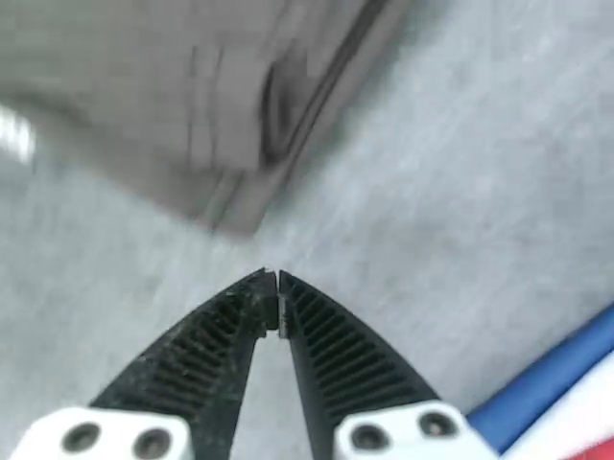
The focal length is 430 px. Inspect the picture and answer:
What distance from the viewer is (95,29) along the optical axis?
0.133 metres

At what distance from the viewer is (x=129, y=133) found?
149 mm

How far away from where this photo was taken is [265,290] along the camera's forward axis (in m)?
0.123

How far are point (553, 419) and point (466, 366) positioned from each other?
3.6 centimetres

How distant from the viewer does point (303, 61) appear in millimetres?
135

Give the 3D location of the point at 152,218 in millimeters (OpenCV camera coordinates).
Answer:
(-56, -3, 164)

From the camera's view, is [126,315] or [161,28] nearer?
[161,28]

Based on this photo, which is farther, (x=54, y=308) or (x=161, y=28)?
(x=54, y=308)

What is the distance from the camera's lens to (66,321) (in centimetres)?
19.1

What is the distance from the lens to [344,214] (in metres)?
0.159

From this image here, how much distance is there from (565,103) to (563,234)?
0.048m

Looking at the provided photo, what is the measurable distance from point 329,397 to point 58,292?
0.474 feet

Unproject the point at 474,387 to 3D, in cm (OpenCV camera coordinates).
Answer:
(7.8, 7.3, 19.7)

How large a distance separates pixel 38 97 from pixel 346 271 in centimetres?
12.4

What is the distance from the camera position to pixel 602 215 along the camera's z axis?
0.154 metres

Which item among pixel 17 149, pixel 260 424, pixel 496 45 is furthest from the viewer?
pixel 260 424

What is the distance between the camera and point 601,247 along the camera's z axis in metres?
0.160
